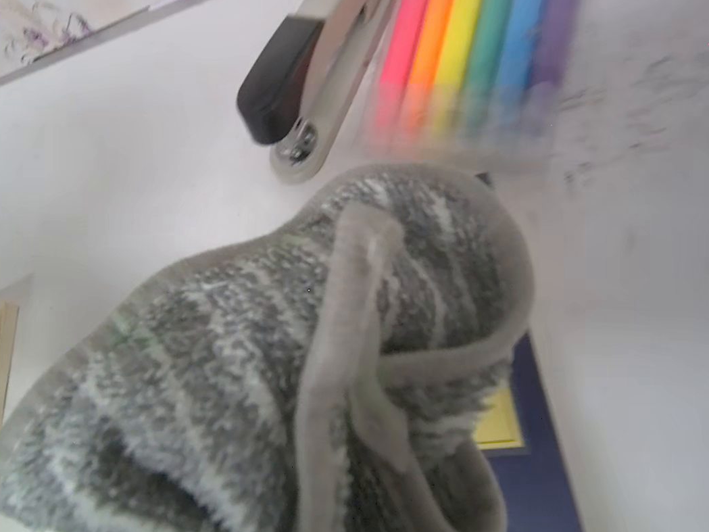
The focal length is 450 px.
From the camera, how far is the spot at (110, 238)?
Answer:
0.312 meters
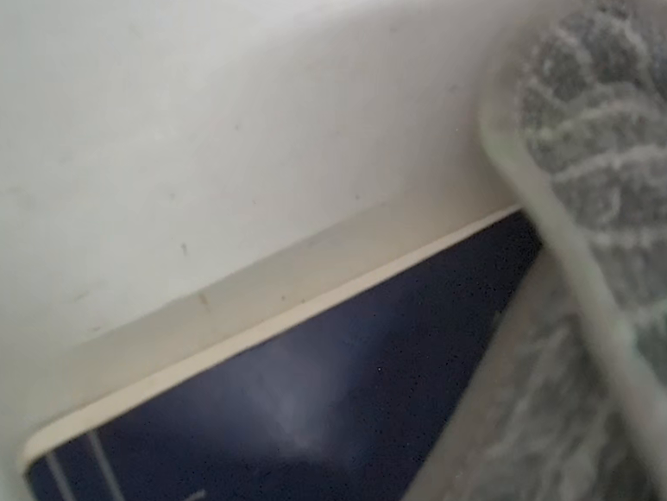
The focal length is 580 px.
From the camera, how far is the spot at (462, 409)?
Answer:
0.098 meters
